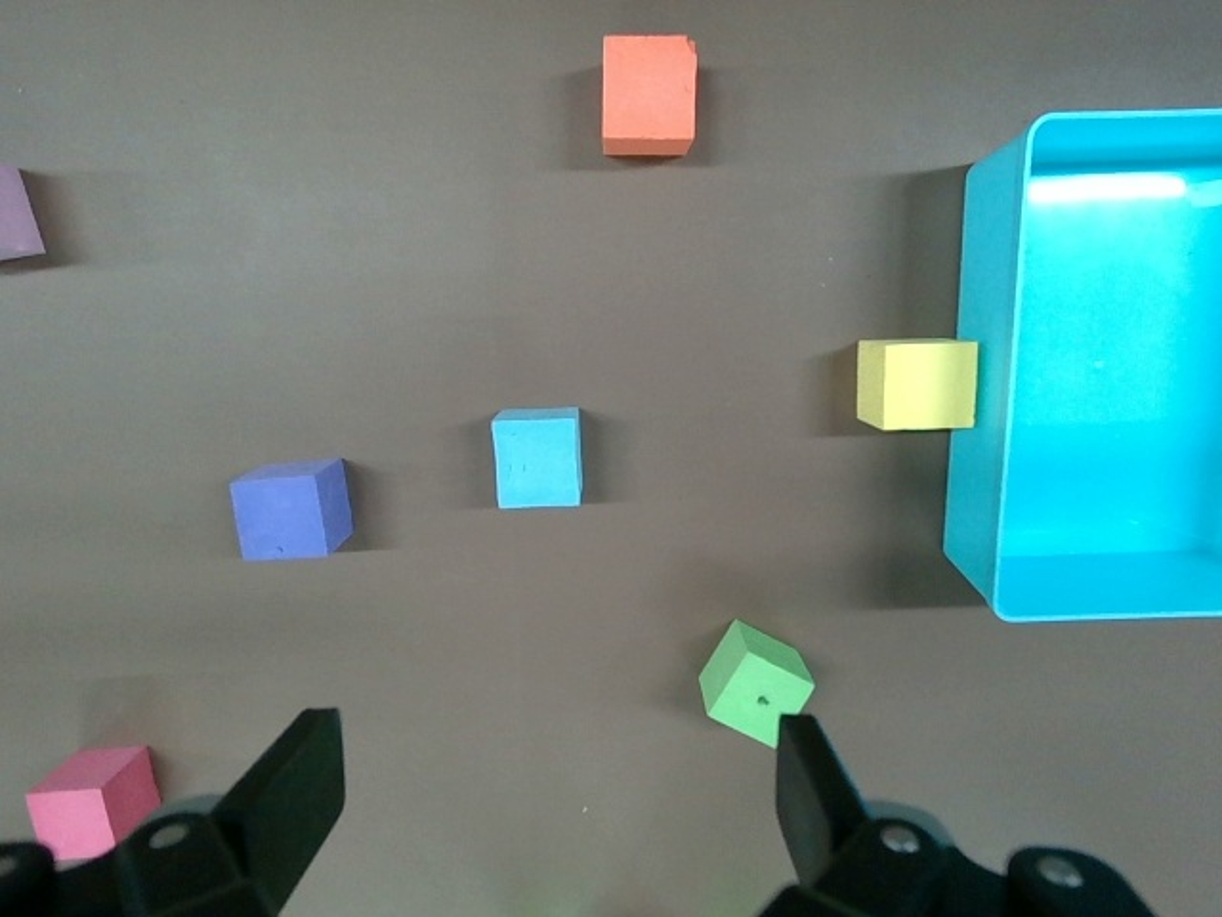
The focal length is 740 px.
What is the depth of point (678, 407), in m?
0.57
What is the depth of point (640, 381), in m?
0.56
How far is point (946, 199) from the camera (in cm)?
53.8
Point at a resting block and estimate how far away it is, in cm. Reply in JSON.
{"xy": [291, 507], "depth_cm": 52.0}
